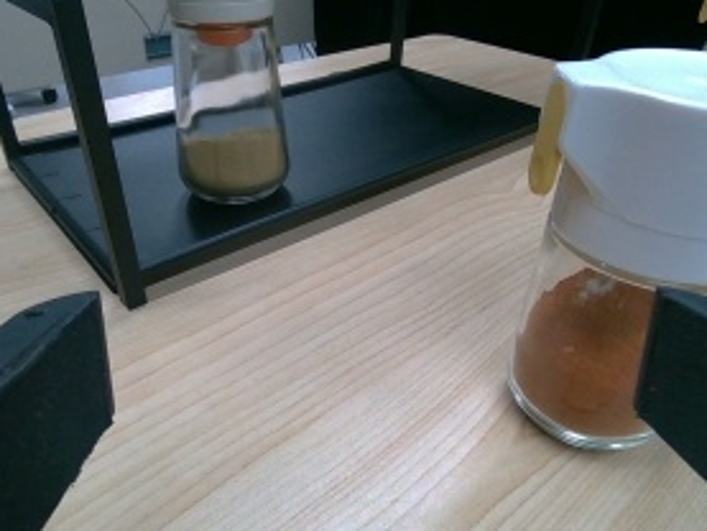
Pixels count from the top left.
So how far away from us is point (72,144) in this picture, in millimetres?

431 millimetres

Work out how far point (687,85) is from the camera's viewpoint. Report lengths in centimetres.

17.8 centimetres

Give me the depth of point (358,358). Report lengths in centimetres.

26.9 centimetres

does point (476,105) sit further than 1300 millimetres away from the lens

No

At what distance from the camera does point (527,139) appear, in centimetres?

54.3 centimetres

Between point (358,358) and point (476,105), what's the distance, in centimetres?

36.9 centimetres

